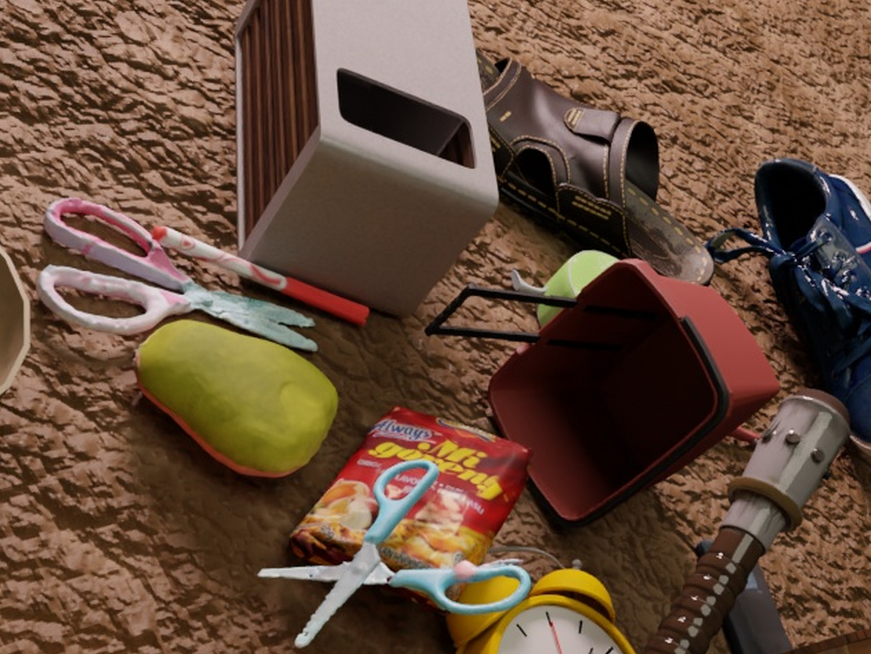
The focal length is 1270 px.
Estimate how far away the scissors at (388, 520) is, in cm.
62.8
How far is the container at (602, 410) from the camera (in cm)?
76.1
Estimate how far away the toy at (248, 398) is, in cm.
68.0
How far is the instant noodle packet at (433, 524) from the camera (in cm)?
69.2
